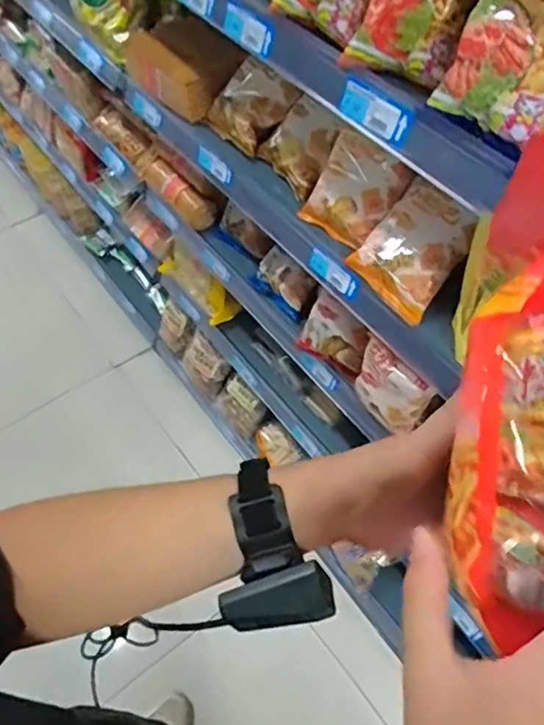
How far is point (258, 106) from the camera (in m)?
0.923
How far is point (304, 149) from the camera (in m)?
0.882
